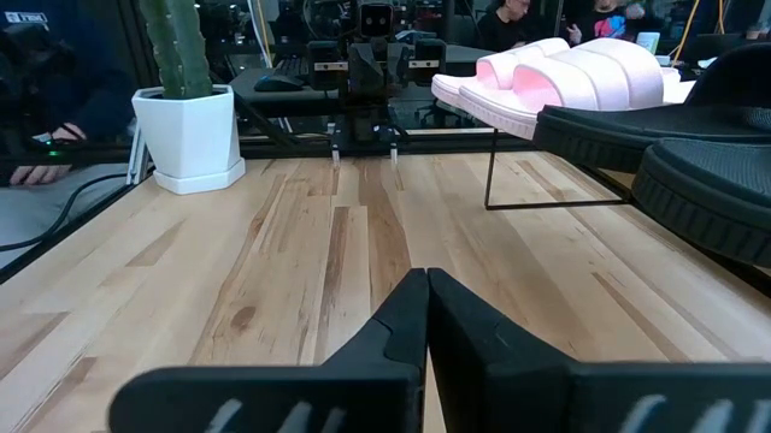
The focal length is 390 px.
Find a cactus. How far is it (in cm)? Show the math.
Location: (175, 35)
Edge pixels: (154, 53), (204, 40)
Apparent size = √((204 - 154)² + (53 - 40)²) = 52 px
Actual size ≈ 6.8 cm
Distance from the camera = focal length × actual size / apparent size = 390 × 6.8 / 52 = 51.0 cm
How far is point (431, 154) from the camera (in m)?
0.738
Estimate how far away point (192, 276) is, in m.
0.392
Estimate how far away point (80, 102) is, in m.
0.686
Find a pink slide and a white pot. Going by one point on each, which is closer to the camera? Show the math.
Pink slide: pixel (496, 65), depth ≈ 28.0 cm
White pot: pixel (188, 130), depth ≈ 53.5 cm
Compare the depths: 28.0 < 53.5
Answer: pink slide
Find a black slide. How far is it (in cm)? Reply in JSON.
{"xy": [600, 138], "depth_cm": 20.7}
